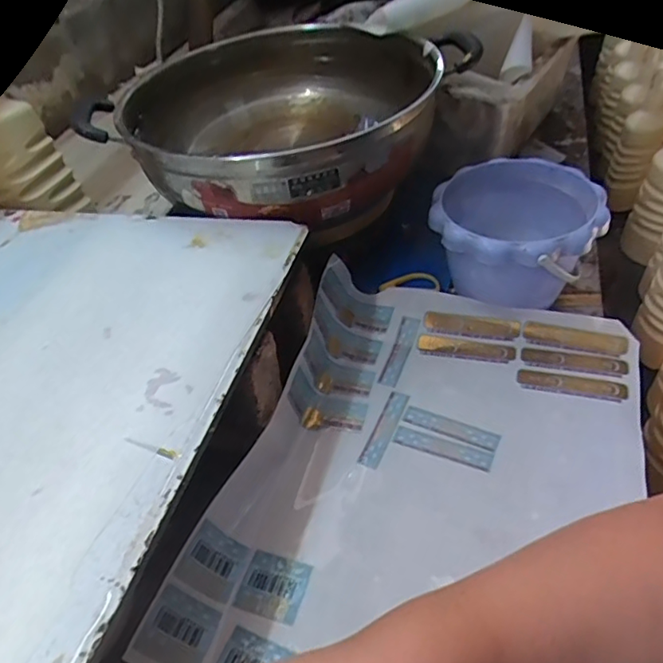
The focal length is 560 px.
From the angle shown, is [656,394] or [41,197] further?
[656,394]

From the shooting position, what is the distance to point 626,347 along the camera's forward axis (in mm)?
524

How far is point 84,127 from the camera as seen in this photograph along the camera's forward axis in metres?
0.537

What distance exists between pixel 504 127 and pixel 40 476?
2.010ft

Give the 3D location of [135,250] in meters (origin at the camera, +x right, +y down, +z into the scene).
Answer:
(-0.176, -0.072, 0.504)

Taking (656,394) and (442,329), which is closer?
(442,329)

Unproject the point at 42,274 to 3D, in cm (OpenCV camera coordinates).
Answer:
(-25.7, -5.1, 50.2)

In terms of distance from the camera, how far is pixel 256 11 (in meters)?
1.322

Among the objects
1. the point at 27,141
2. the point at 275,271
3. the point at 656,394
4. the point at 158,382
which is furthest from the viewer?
the point at 656,394

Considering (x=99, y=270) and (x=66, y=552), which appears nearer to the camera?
(x=66, y=552)

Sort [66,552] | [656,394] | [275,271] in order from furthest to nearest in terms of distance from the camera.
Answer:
[656,394]
[275,271]
[66,552]

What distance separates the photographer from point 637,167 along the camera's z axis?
46.54 inches

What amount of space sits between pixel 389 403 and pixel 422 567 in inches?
6.01

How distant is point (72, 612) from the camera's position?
293 mm

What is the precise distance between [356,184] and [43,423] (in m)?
0.314

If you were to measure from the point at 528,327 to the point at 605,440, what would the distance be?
0.129m

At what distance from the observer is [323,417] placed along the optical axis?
1.671 feet

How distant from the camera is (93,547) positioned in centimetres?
31.5

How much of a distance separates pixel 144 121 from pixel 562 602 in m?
0.594

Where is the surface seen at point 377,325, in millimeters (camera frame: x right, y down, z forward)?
(47, -6, 580)

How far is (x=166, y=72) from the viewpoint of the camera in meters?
0.606

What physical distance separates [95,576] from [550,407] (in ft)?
1.244

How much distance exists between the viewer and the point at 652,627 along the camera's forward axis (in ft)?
0.875
